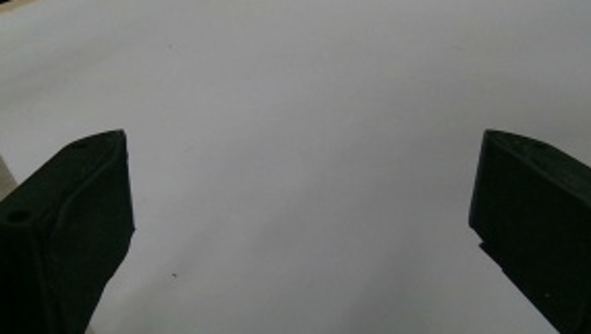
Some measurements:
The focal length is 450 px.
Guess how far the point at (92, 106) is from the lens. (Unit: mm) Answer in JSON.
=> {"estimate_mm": 268}
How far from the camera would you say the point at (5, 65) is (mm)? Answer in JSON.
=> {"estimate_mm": 312}
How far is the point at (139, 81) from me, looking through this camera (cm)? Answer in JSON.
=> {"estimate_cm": 29.0}
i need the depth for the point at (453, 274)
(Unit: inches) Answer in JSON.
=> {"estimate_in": 6.8}
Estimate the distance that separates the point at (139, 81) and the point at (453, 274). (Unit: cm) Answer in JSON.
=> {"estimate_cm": 22.1}
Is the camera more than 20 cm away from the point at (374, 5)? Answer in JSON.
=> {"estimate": true}
